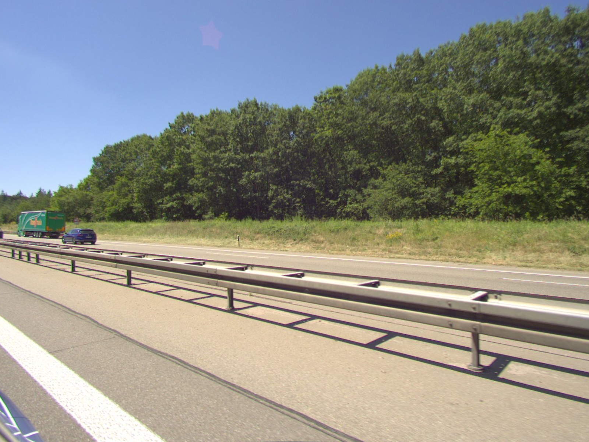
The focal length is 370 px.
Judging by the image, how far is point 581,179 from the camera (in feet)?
93.4

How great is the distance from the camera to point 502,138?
107 feet

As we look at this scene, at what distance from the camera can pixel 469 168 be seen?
35.4 m

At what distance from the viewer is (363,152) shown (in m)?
43.9

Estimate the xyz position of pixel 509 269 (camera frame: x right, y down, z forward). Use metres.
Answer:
(10.99, 2.40, 18.90)

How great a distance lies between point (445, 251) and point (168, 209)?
178 ft

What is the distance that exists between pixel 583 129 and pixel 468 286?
25.6 metres

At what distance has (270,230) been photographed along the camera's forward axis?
36548 millimetres

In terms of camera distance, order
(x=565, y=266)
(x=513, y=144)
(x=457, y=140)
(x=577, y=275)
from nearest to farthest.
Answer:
(x=577, y=275) < (x=565, y=266) < (x=513, y=144) < (x=457, y=140)

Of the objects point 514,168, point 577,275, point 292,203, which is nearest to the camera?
point 577,275

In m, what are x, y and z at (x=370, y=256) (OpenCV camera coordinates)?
(5.27, 2.43, 25.65)

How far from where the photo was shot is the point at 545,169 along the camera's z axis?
2768cm

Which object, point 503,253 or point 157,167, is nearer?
point 503,253

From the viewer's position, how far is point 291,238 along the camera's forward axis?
33315 mm

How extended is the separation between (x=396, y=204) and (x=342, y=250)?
10.7 metres

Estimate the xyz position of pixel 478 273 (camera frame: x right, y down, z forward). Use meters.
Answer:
(7.64, 2.12, 15.37)

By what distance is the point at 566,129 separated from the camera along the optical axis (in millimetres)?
33874

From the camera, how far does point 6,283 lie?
30.5ft

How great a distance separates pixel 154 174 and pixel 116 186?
15.3 m

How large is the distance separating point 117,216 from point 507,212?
2847 inches

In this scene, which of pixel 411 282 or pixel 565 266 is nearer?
pixel 411 282

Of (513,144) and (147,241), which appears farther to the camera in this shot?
(147,241)

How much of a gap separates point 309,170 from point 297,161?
14.7 feet
